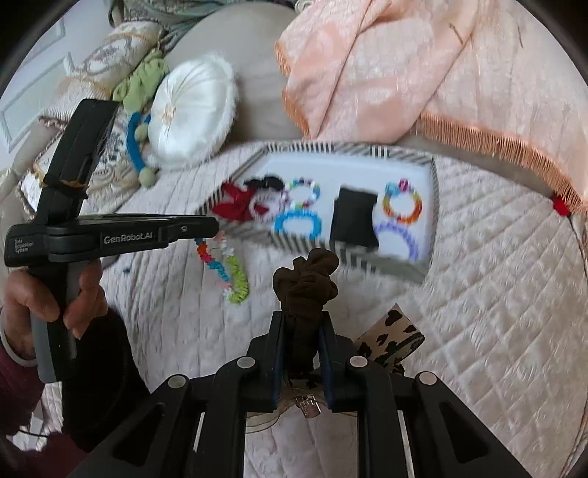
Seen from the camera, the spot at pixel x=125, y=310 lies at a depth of 11.4 in.
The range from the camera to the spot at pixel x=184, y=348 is 8.9 in.
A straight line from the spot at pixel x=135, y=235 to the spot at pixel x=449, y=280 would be 11.1 in long.
